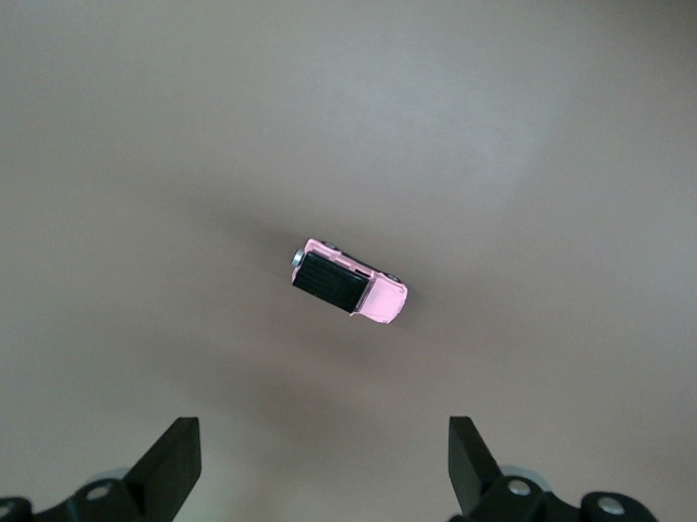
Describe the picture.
A small pink toy car with a black top sits on a plain greyish surface, with two black gripper fingers at the bottom edge.

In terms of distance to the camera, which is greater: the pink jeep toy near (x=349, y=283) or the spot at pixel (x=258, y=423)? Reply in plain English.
Given the pink jeep toy near (x=349, y=283) and the spot at pixel (x=258, y=423), the farther one from the lens is the spot at pixel (x=258, y=423).

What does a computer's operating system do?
It manages the computer's hardware and lets other programs run.

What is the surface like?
It is a plain, smooth greyish surface with soft shadows.

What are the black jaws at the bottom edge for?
Gripping and picking up objects

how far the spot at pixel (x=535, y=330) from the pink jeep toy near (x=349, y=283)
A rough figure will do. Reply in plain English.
In the real scene, the spot at pixel (x=535, y=330) and the pink jeep toy near (x=349, y=283) are separated by 9 inches, point to point.

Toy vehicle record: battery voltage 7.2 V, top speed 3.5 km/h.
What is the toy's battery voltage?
The toy's battery voltage is 7.2 V.

